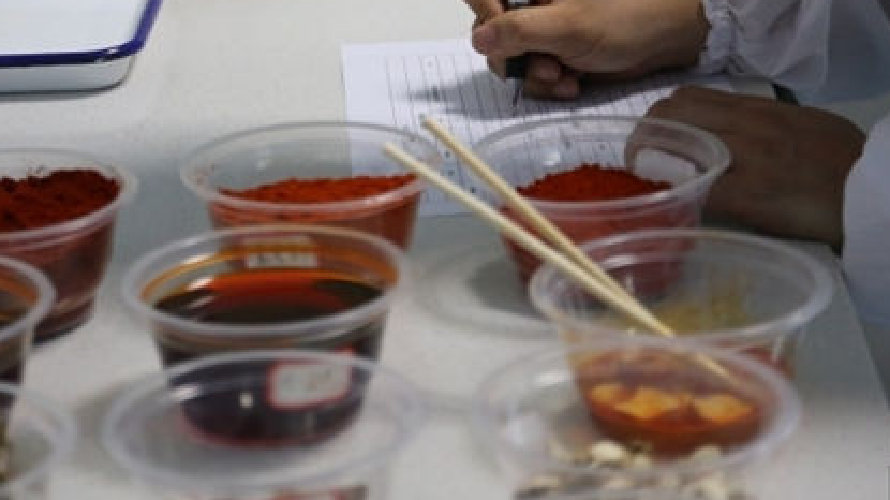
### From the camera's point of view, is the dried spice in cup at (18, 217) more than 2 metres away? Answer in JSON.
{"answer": false}

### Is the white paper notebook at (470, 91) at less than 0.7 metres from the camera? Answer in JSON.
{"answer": false}

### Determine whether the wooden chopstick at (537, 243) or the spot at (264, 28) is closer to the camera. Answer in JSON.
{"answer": "wooden chopstick at (537, 243)"}

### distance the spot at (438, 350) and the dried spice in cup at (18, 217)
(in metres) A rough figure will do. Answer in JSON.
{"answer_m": 0.2}

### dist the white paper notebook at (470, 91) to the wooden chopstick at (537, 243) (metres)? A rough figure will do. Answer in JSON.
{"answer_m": 0.3}

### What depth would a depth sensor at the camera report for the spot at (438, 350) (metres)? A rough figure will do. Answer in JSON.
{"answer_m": 1.2}

